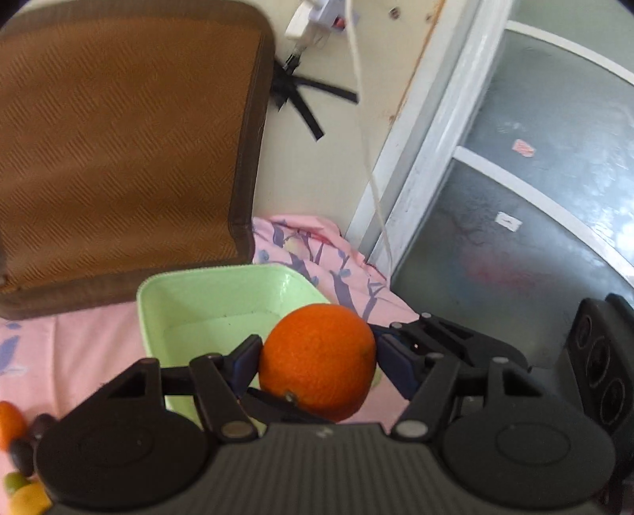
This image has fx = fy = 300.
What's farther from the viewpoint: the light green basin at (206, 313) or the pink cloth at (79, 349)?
light green basin
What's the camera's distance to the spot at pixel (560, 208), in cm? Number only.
31.3
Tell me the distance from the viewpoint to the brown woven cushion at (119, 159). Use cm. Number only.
24.4
